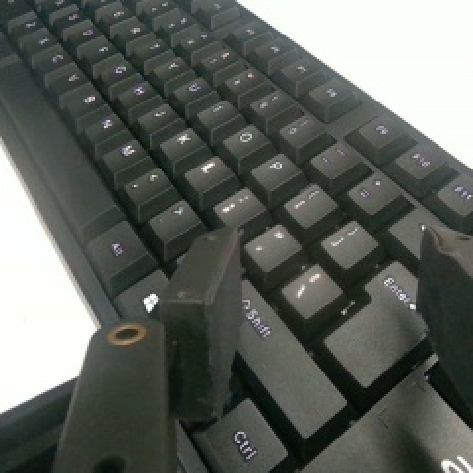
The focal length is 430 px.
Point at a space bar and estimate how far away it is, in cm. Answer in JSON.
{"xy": [83, 196], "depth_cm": 15.0}
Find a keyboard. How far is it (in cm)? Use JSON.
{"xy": [184, 131], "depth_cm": 16.2}
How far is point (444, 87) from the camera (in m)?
0.20
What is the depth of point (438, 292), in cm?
8.6
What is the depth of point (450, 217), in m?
0.14
